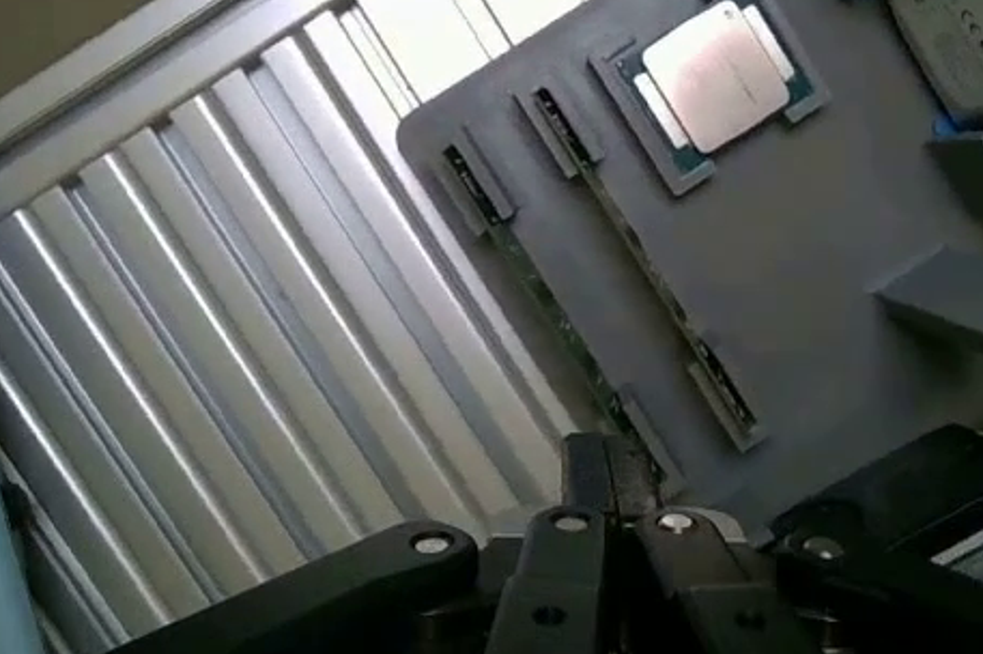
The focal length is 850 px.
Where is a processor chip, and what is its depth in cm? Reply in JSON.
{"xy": [715, 74], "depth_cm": 28.7}
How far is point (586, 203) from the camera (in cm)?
30.5
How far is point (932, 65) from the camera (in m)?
0.289
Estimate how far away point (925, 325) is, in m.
0.276
